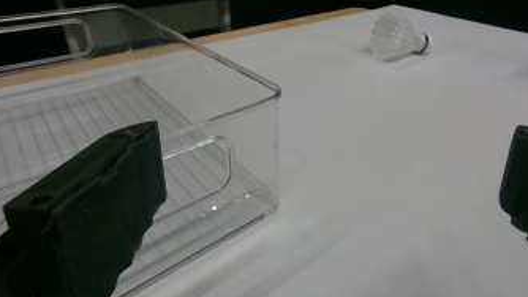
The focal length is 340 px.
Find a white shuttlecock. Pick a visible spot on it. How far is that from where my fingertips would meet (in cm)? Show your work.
Where the fingertips would meet: pixel (329, 146), depth: about 11.4 cm
White shuttlecock: pixel (399, 41), depth: about 42.3 cm
Ahead = object depth - fingertip depth = 42.3 - 11.4 = 30.9 cm
Right of the fingertips: about 11.2 cm
Down from the fingertips: about -10.8 cm
Straight-line distance = sqrt(ahead^2 + right^2 + down^2) = sqrt(30.9^2 + 11.2^2 + (-10.8)^2) = 34.6 cm
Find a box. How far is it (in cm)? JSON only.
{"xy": [78, 71], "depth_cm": 35.0}
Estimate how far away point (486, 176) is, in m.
0.243
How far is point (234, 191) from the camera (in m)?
0.180
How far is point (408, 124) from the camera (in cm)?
30.2
